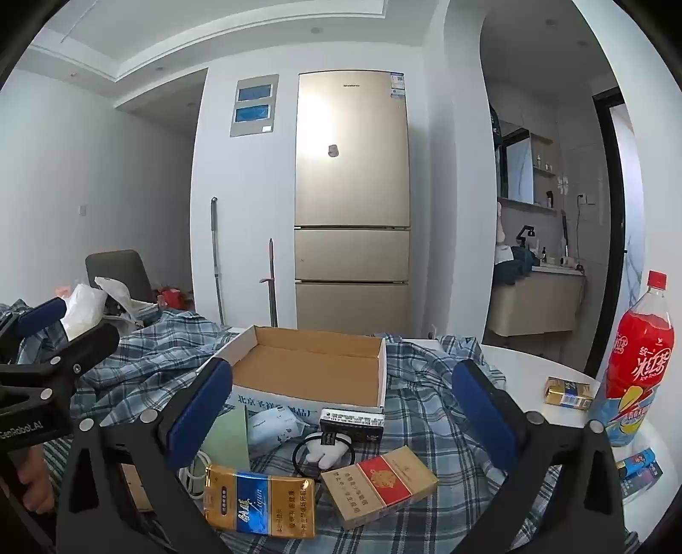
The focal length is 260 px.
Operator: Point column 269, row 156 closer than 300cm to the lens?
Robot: Yes.
